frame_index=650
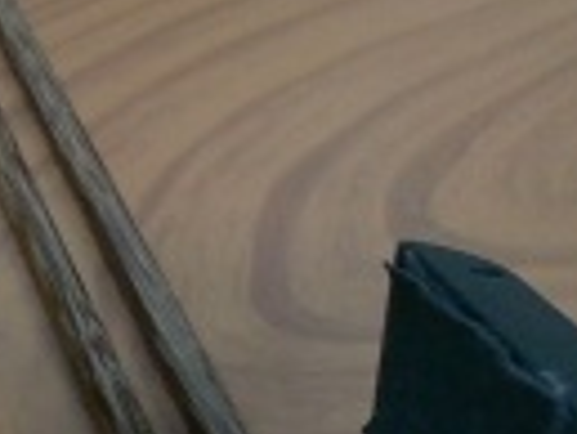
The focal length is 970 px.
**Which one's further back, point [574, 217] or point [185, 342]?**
Of point [574, 217] and point [185, 342], the more remote from the camera is point [574, 217].

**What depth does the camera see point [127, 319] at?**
In this image, the depth of point [127, 319] is roughly 14.1 centimeters.

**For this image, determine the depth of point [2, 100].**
The camera's distance to point [2, 100] comes out to 15.9 centimeters.

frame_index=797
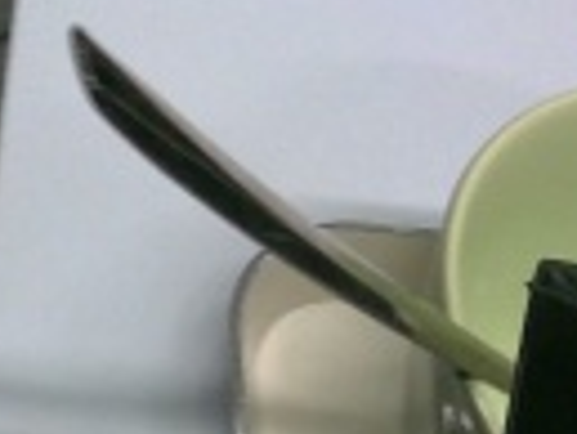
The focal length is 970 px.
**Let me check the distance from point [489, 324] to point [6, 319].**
Measured point to point, point [489, 324] and point [6, 319] are 9.4 centimeters apart.

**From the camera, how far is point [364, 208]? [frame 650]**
The depth at point [364, 208] is 16.3 centimeters.

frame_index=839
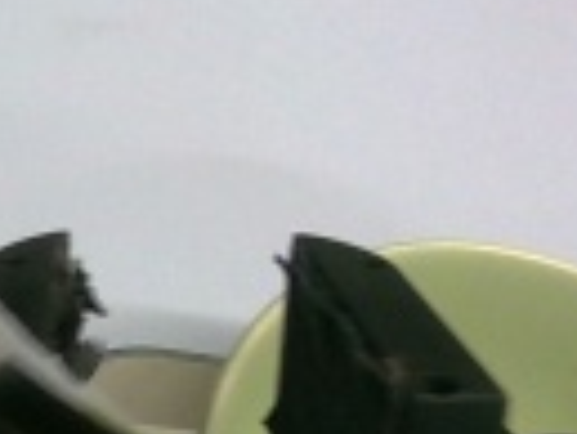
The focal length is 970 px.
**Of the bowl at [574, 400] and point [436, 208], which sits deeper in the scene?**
For the bowl at [574, 400] versus point [436, 208], the deeper object is point [436, 208].

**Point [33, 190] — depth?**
From where the picture was taken, point [33, 190] is about 23.4 centimeters away.

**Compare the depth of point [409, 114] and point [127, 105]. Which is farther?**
Seen from the camera, of point [409, 114] and point [127, 105] the further one is point [409, 114].

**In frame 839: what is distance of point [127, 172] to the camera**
The distance from the camera to point [127, 172] is 25.0 centimeters.

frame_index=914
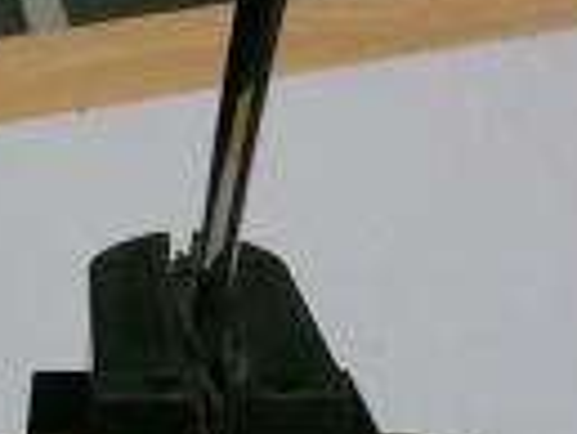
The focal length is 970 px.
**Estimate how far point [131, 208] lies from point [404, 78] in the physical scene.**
The distance of point [404, 78] from point [131, 208] is about 13.6 centimeters.

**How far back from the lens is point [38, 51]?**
Looking through the camera, point [38, 51] is about 44.8 centimeters away.

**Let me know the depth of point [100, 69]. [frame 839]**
Relative to the camera, point [100, 69] sits at a depth of 27.2 centimeters.

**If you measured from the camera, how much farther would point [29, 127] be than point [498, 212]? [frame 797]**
Taking point [498, 212] as the reference, point [29, 127] is farther away by 6.4 centimeters.

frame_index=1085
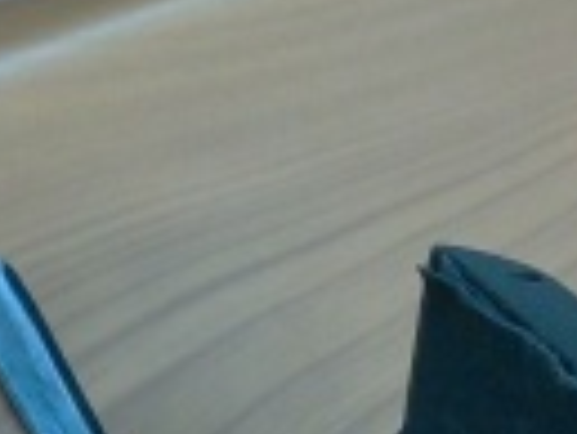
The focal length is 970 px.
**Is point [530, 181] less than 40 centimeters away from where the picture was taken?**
yes

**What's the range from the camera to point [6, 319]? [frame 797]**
The range from the camera to point [6, 319] is 19.4 centimeters.

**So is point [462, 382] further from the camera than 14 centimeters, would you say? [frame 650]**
no

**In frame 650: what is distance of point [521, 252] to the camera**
From the lens, point [521, 252] is about 16.5 centimeters away.

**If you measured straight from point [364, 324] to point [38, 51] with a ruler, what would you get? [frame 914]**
Going straight from point [364, 324] to point [38, 51] covers 22.4 centimeters.

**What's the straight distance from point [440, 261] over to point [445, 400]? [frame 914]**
Measured in 3D, the distance from point [440, 261] to point [445, 400] is 5.9 centimeters.

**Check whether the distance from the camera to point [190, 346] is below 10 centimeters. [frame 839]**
no

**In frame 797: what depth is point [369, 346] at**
The z-distance from the camera to point [369, 346] is 21.4 centimeters.

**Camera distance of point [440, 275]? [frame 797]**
The camera sees point [440, 275] at a depth of 14.1 centimeters.

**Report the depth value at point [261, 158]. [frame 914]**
The depth of point [261, 158] is 37.0 centimeters.

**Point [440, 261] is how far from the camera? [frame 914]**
Seen from the camera, point [440, 261] lies at a depth of 33.6 centimeters.

